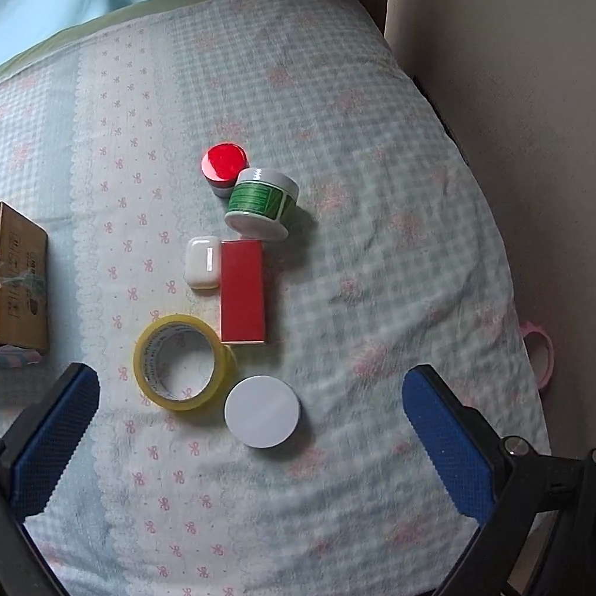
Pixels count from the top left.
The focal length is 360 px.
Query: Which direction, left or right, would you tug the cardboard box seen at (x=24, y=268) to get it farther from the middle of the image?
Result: left
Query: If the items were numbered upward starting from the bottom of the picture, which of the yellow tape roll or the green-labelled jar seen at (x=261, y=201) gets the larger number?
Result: the green-labelled jar
